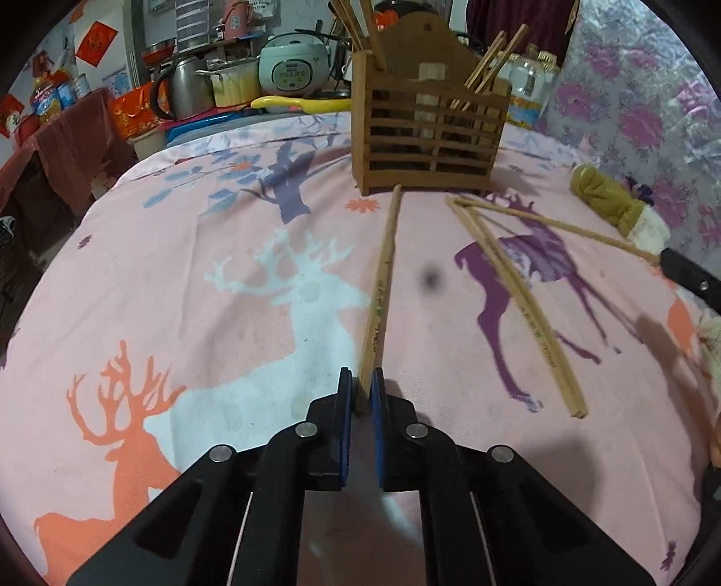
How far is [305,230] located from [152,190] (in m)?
0.251

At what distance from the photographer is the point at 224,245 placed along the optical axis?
18.4cm

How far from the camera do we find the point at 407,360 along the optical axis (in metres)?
0.137

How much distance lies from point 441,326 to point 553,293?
0.106 meters

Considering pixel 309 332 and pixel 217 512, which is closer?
pixel 217 512

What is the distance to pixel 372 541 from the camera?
0.268 ft

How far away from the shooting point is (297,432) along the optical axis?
0.254ft

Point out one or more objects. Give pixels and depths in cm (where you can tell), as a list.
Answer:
- kettle (185, 86)
- wooden slatted utensil holder (428, 135): 21.2 cm

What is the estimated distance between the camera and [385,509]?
0.299ft

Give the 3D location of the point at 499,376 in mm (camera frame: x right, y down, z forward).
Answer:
(74, 37, 133)

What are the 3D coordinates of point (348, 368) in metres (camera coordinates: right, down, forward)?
(-0.007, 0.030, 0.132)

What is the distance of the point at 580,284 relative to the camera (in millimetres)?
185

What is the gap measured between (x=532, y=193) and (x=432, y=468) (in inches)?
13.80

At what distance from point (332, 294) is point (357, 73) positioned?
0.202 m

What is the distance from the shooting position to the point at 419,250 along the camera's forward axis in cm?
19.2

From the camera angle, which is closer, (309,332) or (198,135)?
(309,332)

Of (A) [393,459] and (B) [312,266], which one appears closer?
(A) [393,459]

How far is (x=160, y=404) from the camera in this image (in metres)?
0.108
